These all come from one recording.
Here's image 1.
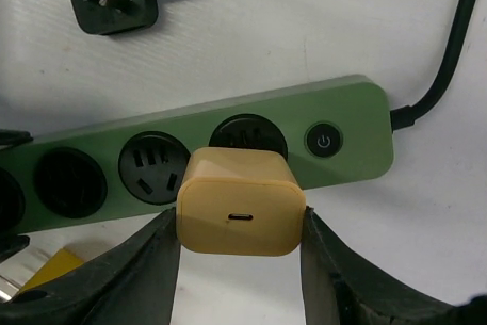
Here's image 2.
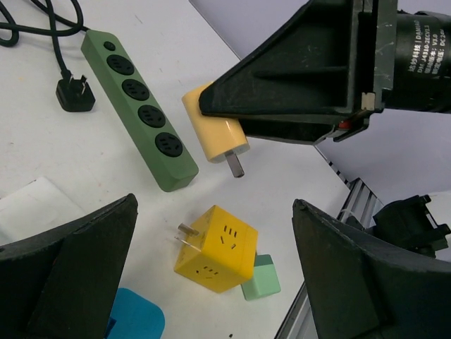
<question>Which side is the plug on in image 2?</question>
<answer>Left</answer>
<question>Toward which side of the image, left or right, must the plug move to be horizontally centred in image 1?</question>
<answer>Right</answer>
